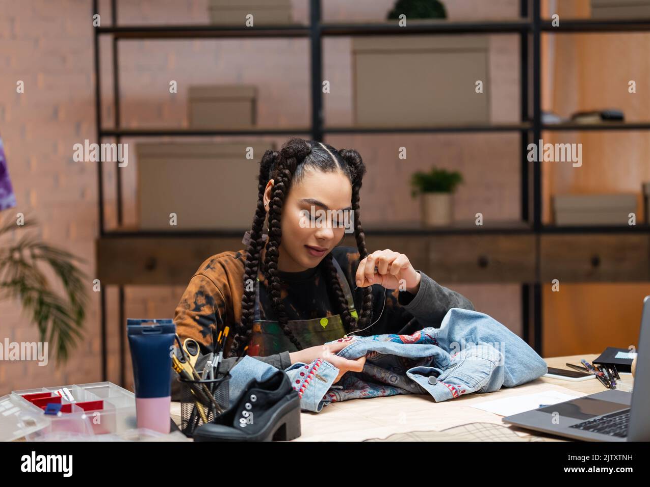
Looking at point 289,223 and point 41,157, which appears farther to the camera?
point 41,157

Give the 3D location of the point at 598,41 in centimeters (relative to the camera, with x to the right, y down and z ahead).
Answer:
(148, -110, 361)

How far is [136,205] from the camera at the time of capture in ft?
10.9

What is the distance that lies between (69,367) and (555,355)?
2.72 meters

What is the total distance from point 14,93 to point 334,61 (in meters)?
1.68

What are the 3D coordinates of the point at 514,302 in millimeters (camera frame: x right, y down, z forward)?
(1083, 336, 3817)

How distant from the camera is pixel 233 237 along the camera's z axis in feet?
10.1

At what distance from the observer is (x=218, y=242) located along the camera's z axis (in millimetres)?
3081

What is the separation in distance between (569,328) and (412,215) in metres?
1.12

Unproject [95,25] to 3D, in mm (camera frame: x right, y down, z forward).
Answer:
(-1049, -994, 3054)

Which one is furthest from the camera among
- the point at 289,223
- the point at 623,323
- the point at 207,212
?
the point at 623,323

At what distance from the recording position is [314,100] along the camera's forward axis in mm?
3096

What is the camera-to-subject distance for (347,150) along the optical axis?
1.63 metres

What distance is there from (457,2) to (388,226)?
4.65ft

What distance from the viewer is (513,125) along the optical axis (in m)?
3.11

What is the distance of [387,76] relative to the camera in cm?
312

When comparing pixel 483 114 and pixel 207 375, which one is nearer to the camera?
pixel 207 375

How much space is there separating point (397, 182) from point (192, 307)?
248 cm

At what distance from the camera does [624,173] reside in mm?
3568

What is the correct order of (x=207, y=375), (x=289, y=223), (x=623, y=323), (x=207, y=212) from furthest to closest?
1. (x=623, y=323)
2. (x=207, y=212)
3. (x=289, y=223)
4. (x=207, y=375)

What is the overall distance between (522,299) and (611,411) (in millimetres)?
2449

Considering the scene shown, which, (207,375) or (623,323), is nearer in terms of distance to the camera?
(207,375)

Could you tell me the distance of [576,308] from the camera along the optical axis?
3832 mm
